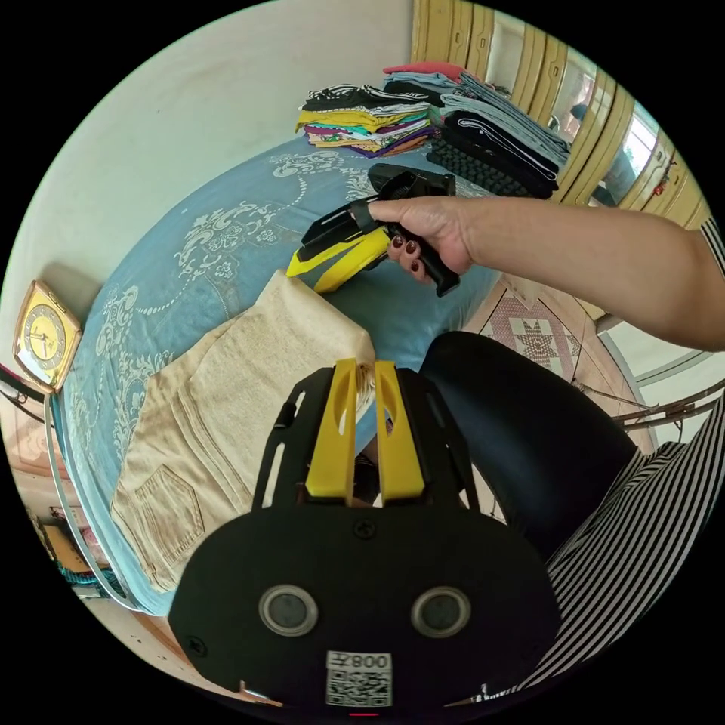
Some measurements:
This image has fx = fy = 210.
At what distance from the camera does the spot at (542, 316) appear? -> Somewhere near 166.1 cm.
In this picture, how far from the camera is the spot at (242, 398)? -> About 44.7 cm from the camera.
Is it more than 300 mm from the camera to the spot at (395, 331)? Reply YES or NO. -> YES
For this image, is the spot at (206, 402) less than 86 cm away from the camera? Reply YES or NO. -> YES
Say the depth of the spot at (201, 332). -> Roughly 53.4 cm.
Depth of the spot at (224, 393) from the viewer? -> Depth: 45.0 cm.
